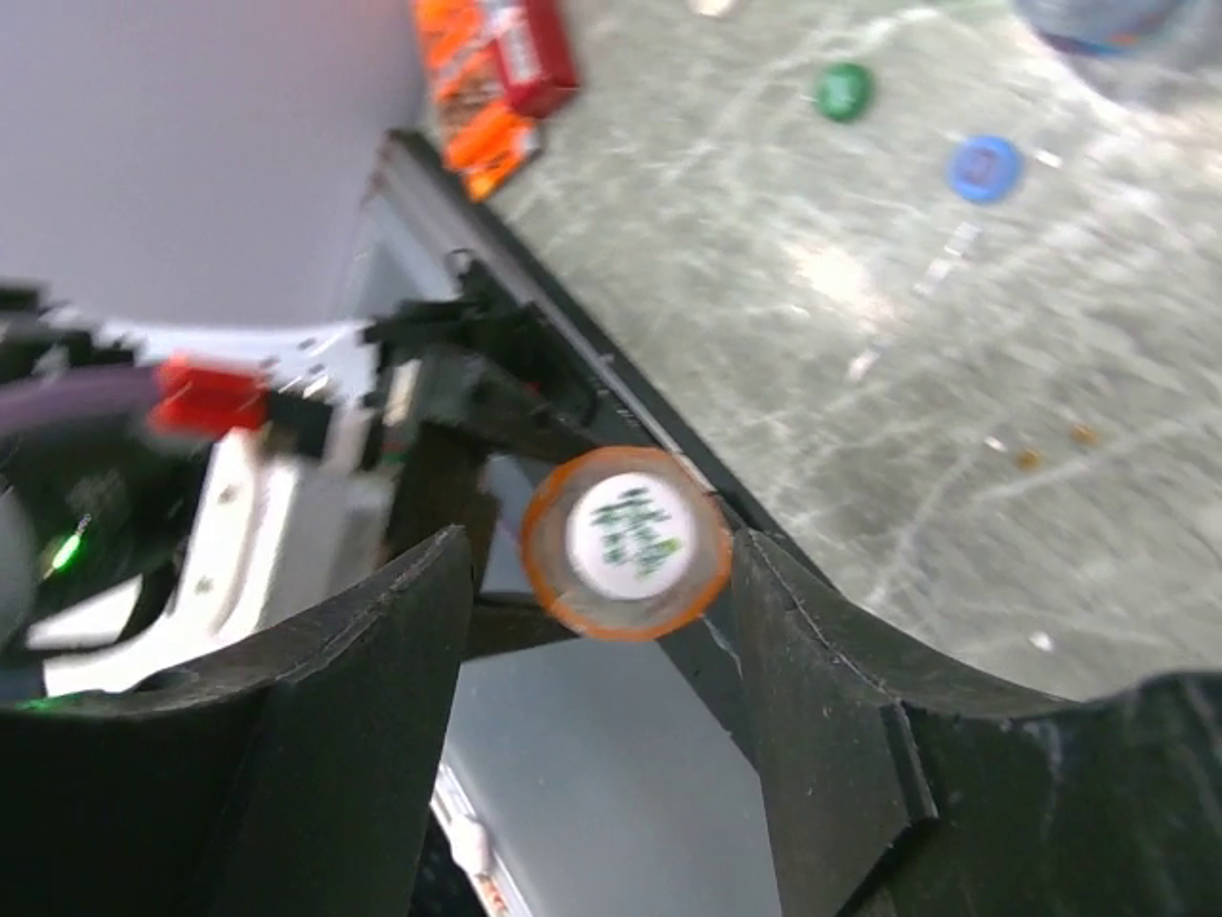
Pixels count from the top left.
Were the white cap at (x=631, y=533) swapped with the blue cap at (x=986, y=167), would the white cap at (x=631, y=533) move toward the right side of the frame? Answer: yes
A hand sweeping in sideways from the right side of the frame would come level with which one first, the blue cap at (x=986, y=167) or the white cap at (x=631, y=533)? Answer: the blue cap
Starting a slow upward pan at the bottom of the picture, which would a viewer see before the other: the white cap at (x=631, y=533) or the bottle at (x=1135, y=48)? Answer: the white cap
Would the bottle at (x=1135, y=48) need a longer hook than the white cap at (x=631, y=533) to pull it in to the camera? Answer: yes
If this photo were printed on thin paper, held up to a light and viewed from the back, on which side would the bottle at (x=1135, y=48) be: right or left? Answer: left
Suppose a depth-based mist overlay is applied to the picture. Which of the blue cap at (x=986, y=167) or the white cap at (x=631, y=533) would be hidden less by the mist? Answer: the white cap
